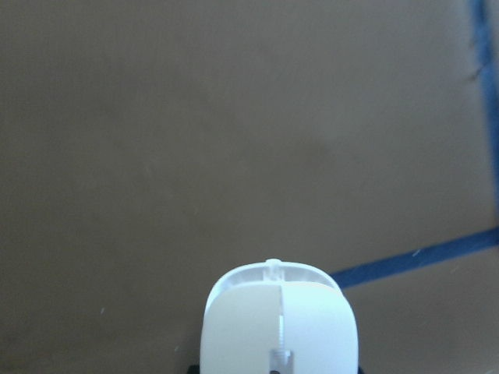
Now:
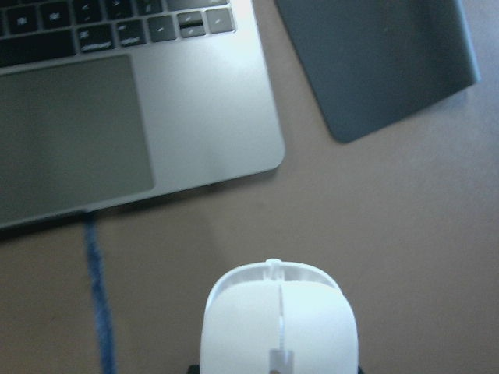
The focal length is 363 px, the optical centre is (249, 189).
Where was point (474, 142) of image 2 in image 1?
out of view
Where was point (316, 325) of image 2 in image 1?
moved
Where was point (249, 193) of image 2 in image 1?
out of view
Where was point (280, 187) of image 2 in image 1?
out of view
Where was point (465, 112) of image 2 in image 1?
out of view
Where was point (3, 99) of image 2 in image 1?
out of view
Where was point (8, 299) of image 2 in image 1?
out of view
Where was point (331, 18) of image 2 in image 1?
out of view
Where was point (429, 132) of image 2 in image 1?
out of view
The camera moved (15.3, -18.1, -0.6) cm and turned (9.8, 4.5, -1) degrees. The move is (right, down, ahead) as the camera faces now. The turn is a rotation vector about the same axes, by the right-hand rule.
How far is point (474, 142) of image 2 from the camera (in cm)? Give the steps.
In image 1: out of view, so can't triangulate
Depth by eye ≈ 26.7 cm
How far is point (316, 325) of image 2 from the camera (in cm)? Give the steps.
In image 1: it moved, so can't triangulate
Depth by eye ≈ 14.0 cm
